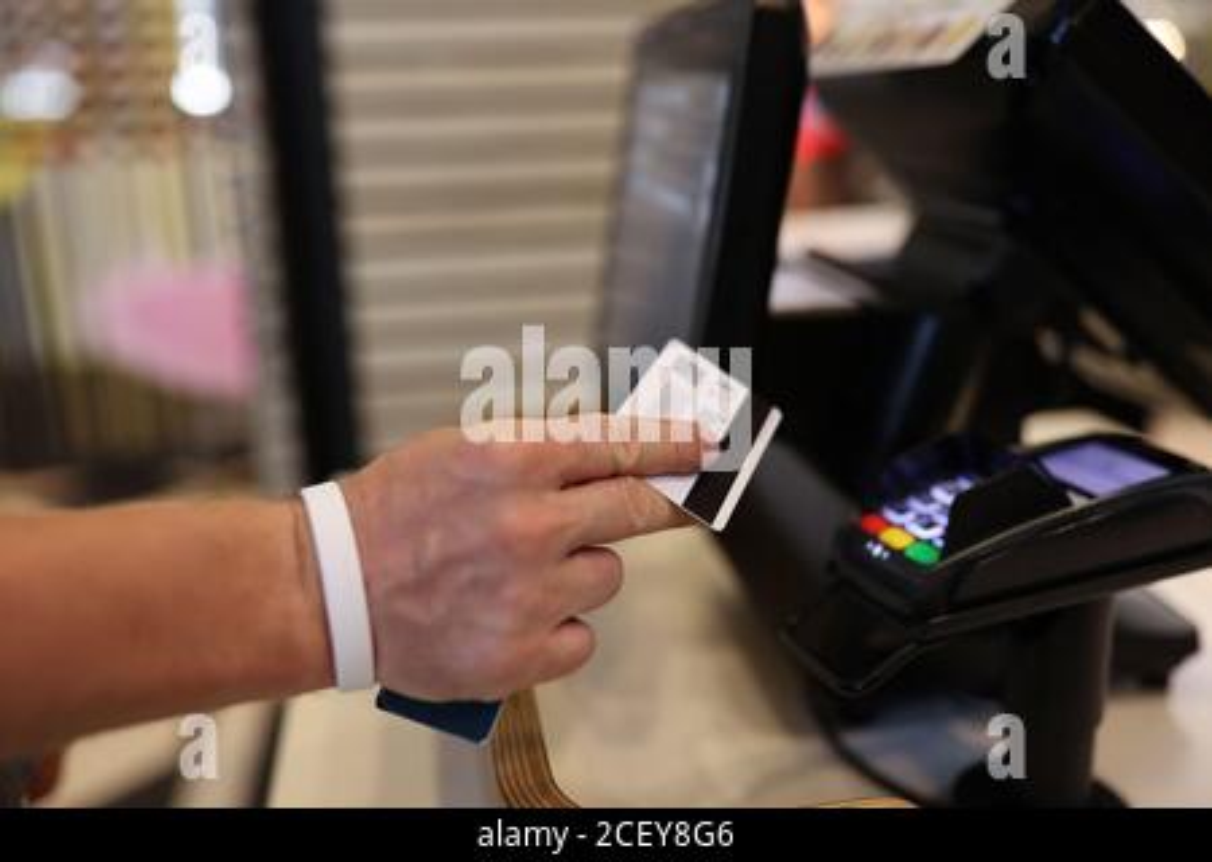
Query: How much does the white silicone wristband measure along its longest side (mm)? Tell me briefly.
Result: around 63 mm
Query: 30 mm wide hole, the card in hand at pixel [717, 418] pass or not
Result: no
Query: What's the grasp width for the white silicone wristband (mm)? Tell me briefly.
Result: Roughly 13 mm.
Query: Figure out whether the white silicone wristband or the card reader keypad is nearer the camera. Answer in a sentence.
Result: The nearer one is the white silicone wristband.
